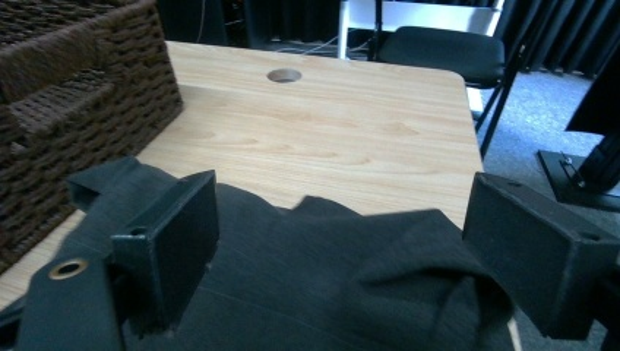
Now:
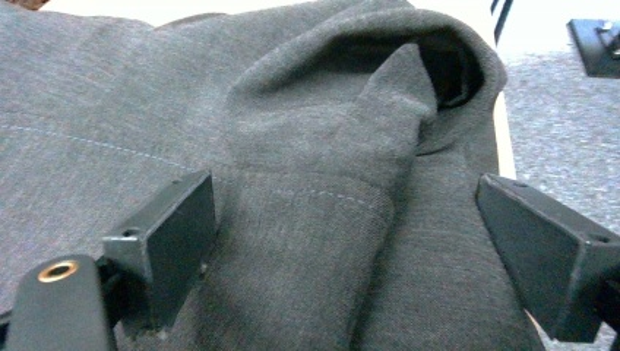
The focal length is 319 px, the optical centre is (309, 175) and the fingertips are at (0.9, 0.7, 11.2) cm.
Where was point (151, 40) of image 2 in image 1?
[282, 227]
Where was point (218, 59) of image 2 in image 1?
[331, 249]
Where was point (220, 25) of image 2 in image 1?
[331, 225]
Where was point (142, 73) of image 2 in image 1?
[277, 252]
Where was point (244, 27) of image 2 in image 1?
[347, 228]
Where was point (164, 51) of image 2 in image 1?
[292, 238]
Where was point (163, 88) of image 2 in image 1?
[292, 265]
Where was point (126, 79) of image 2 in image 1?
[268, 258]
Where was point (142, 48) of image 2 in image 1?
[276, 233]
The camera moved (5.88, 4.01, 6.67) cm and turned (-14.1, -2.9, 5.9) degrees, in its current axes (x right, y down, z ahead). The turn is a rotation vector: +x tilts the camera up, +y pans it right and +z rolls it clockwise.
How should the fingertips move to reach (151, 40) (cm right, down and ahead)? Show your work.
Same point in image 1: (282, 227)
Lens distortion: small
Without the rotation = (282, 227) rotated by (14.1, 2.9, -5.9) degrees = (300, 150)
Shift in x = 300 - 151 = 149 px
Pixels from centre = 300 - 309 = -9 px
Depth = (focal length × move right - pixels from centre × move ahead) / shift = (319 × 5.88 - (-9) × 6.67) / 149 = (1875.72 - (-60.03)) / 149 = 1935.75 / 149 = 13.0 cm
Right of the camera = (x - centre x) × depth / focal length = (151 - 309) × 13.0 / 319 = -6.4 cm
Down from the camera = (y - centre y) × depth / focal length = (40 - 175) × 13.0 / 319 = -5.5 cm
Offset = (right, down, depth) - fingertips = (-6.4, -5.5, 13.0) - (0.9, 0.7, 11.2) = (-7.3, -6.2, 1.8) cm
Would closing now pinch that exact spot? no
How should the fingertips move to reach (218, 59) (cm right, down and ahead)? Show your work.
Same point in image 1: (331, 249)
Lens distortion: small
Without the rotation = (331, 249) rotated by (14.1, 2.9, -5.9) degrees = (350, 166)
Shift in x = 350 - 218 = 132 px
Pixels from centre = 350 - 309 = 41 px
Depth = (focal length × move right - pixels from centre × move ahead) / shift = (319 × 5.88 - 41 × 6.67) / 132 = (1875.72 - 273.47) / 132 = 1602.25 / 132 = 12.1 cm
Right of the camera = (x - centre x) × depth / focal length = (218 - 309) × 12.1 / 319 = -3.5 cm
Down from the camera = (y - centre y) × depth / focal length = (59 - 175) × 12.1 / 319 = -4.4 cm
Offset = (right, down, depth) - fingertips = (-3.5, -4.4, 12.1) - (0.9, 0.7, 11.2) = (-4.4, -5.1, 0.9) cm
Would closing now pinch that exact spot? no
